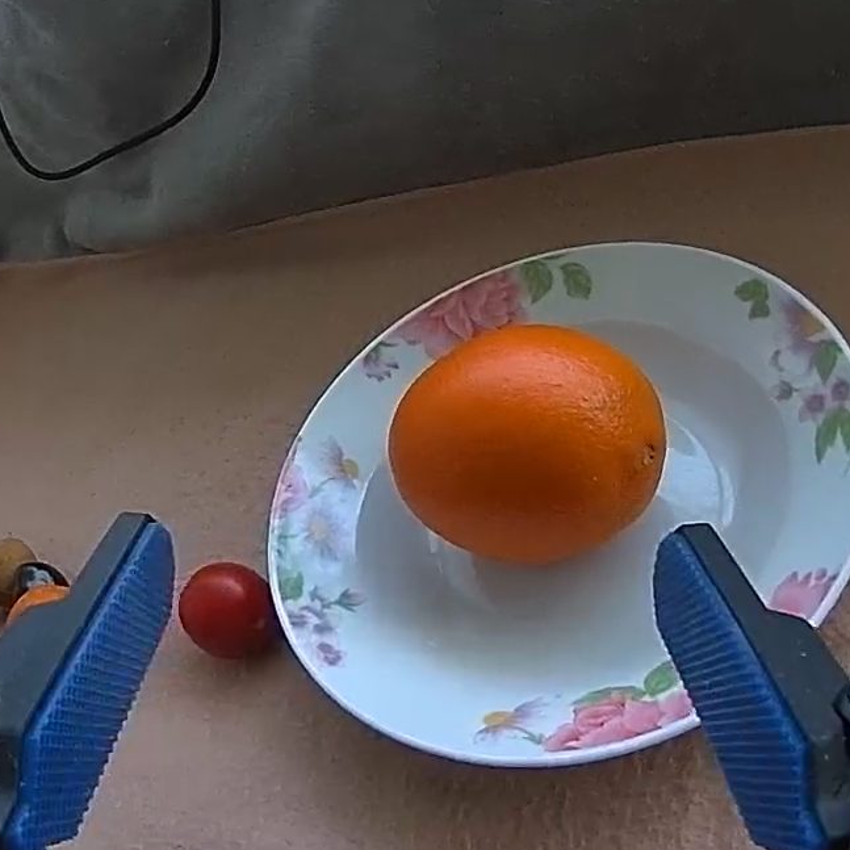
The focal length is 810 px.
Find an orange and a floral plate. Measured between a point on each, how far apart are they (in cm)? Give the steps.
Orange: pixel (528, 443), depth: about 19.3 cm
Floral plate: pixel (463, 656), depth: about 20.6 cm
Offset in the image plane: about 6.3 cm
Depth offset = 20.6 - 19.3 = 1.3 cm
Straight-line distance = sqrt(offset in the image plane^2 + depth offset^2) = sqrt(6.3^2 + 1.3^2) = 6.4 cm
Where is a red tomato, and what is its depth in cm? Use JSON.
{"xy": [229, 615], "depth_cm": 23.6}
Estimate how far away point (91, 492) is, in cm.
33.9
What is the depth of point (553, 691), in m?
0.184
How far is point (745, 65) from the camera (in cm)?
28.6
